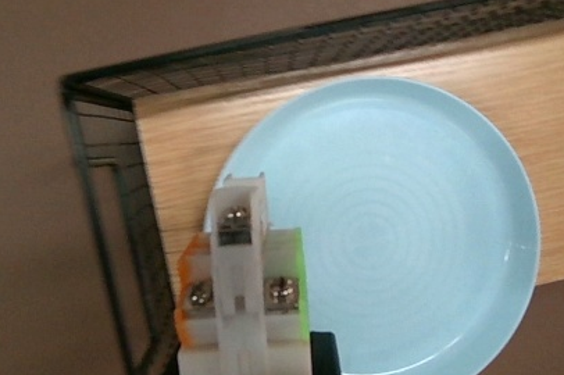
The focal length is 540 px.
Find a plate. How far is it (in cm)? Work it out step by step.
Position in the image: (399, 222)
Opposite edges: (318, 89), (490, 361)
Apparent size = sqrt((490 - 318)^2 + (361 - 89)^2) = 322 px
Real size: about 17.8 cm
Distance from the camera = focal length * real size / apparent size = 540 * 17.8 / 322 = 29.9 cm
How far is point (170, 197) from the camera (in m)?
0.30
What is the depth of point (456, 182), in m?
0.31
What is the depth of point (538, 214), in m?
0.29
